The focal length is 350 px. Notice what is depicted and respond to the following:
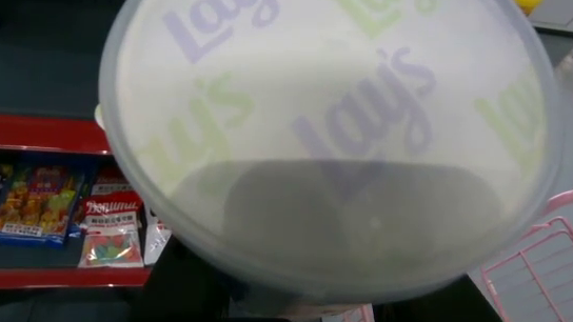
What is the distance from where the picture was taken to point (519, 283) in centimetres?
154.8

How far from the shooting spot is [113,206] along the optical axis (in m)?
0.74

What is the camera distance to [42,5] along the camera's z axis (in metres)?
0.56

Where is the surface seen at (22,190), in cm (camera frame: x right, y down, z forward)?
(-58.5, 6.7, 73.2)

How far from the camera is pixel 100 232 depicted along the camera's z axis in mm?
716

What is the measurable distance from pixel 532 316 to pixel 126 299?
61.54 inches

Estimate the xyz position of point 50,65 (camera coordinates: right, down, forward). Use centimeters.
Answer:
(-32.8, -13.2, 46.4)

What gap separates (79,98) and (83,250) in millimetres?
411

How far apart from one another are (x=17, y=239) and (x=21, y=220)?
1.58 inches

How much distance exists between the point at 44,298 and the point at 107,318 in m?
0.20

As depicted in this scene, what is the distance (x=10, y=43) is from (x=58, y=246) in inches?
16.44

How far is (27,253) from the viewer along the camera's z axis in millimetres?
675

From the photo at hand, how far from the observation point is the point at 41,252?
2.240 feet

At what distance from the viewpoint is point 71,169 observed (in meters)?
0.79

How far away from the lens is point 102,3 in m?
0.59

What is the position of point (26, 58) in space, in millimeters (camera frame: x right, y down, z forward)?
(-362, -143, 465)

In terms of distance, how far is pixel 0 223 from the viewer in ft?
2.23

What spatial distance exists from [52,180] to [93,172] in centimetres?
8.9
